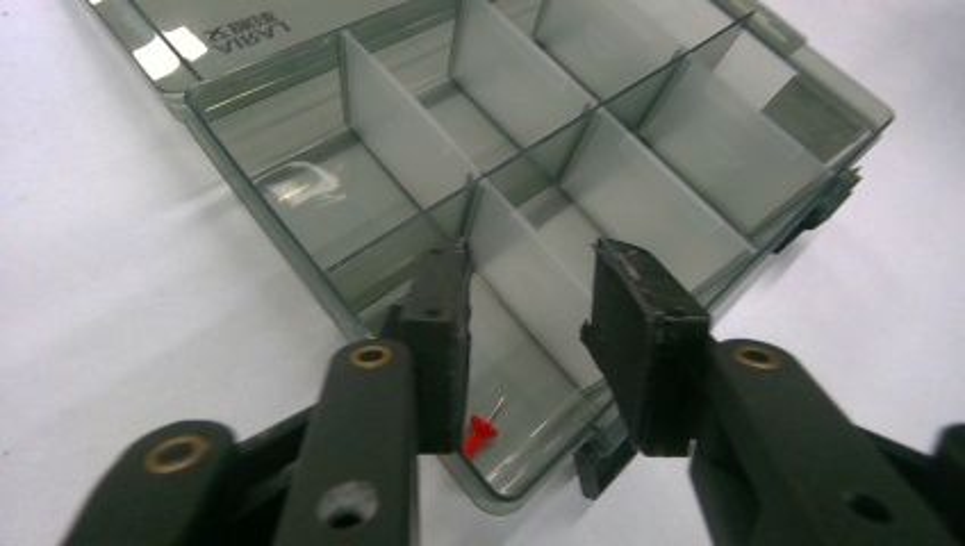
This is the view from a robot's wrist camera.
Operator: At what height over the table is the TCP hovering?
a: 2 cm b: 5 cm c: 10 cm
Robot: b
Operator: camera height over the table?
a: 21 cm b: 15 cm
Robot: b
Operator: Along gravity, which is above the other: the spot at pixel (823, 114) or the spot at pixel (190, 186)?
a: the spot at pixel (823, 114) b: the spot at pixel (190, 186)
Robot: a
